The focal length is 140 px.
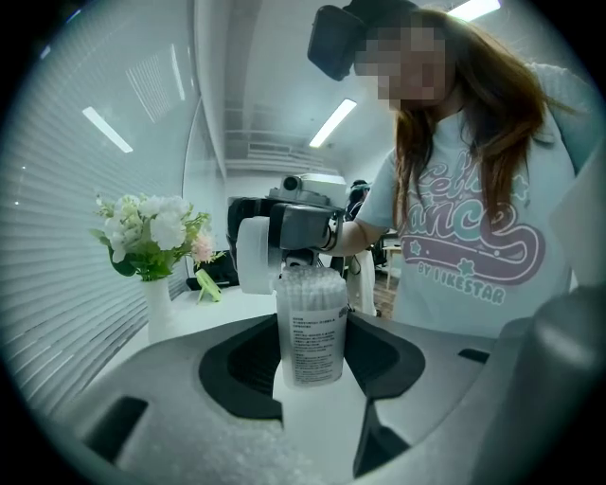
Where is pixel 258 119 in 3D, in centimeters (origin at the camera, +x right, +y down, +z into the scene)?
(-90.4, -230.7, 205.4)

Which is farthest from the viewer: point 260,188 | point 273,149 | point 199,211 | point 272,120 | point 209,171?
point 260,188

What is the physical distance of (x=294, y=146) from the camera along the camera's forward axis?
278.6 centimetres

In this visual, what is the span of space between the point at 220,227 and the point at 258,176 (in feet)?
5.375

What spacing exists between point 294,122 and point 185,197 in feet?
8.497

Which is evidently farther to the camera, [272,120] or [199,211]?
[272,120]

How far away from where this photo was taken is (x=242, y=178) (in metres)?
2.850

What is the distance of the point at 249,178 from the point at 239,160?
19.98 inches

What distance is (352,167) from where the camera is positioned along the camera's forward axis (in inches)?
126.36

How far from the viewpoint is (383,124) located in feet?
7.002

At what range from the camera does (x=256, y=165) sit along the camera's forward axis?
2.666 meters

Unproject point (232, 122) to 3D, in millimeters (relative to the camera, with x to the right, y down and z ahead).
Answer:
(-1376, -2260, 1977)

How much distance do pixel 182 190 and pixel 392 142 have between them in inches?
127.66

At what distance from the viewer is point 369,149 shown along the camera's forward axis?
2.638 m

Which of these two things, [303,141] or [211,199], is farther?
[303,141]

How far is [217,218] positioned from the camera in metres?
1.865

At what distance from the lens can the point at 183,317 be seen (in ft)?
1.287
